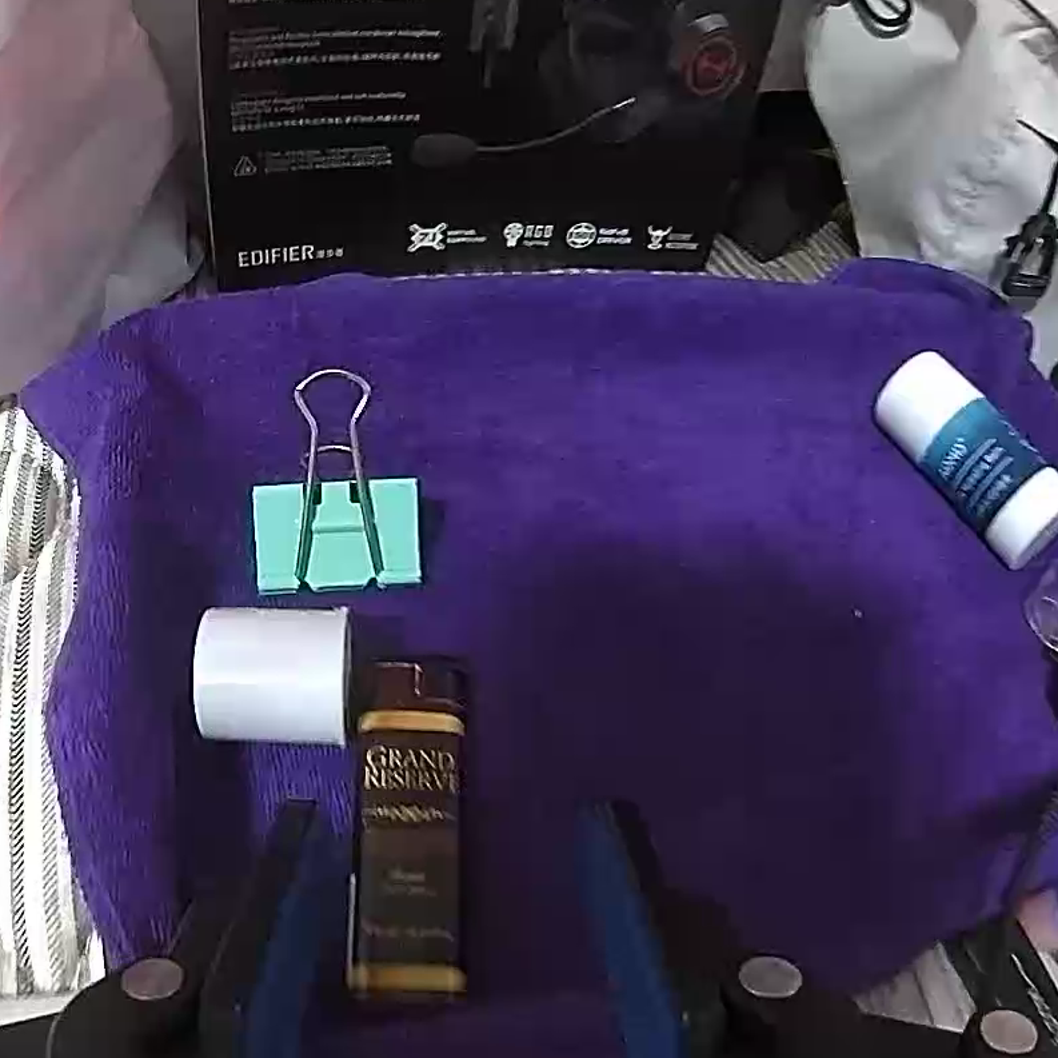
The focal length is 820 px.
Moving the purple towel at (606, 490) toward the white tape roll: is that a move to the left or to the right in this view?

Left.

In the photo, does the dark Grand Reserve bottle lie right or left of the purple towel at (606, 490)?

Left.

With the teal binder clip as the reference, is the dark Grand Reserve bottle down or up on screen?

Down.

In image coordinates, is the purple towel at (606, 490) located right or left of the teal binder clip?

Right.

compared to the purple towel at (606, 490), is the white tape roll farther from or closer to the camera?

Closer.

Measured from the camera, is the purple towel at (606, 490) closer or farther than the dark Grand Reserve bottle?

Farther.

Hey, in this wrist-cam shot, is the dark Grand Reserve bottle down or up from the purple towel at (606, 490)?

Down.

